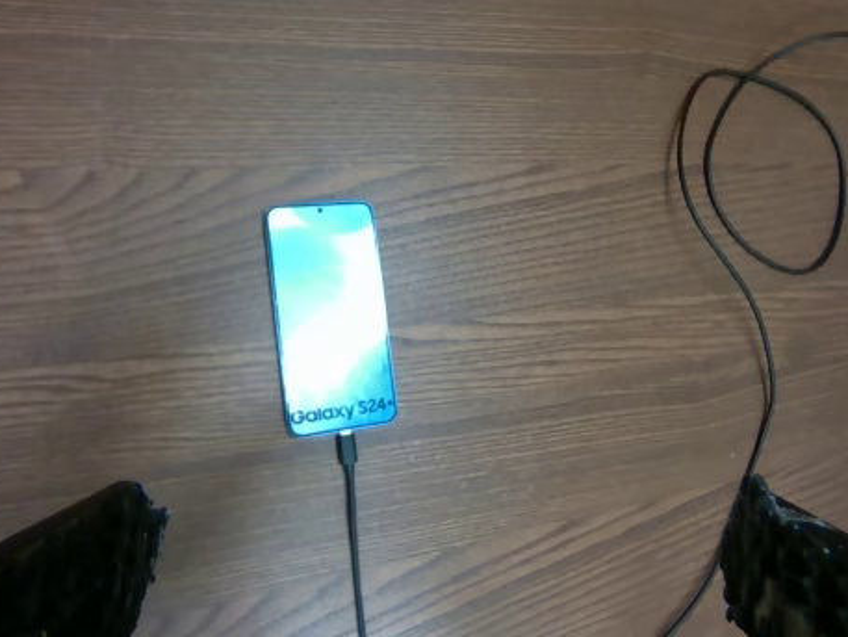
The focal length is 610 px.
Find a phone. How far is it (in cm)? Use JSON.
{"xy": [321, 234], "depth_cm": 41.5}
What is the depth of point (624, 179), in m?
0.52
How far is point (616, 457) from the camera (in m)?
0.49
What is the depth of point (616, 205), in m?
0.51
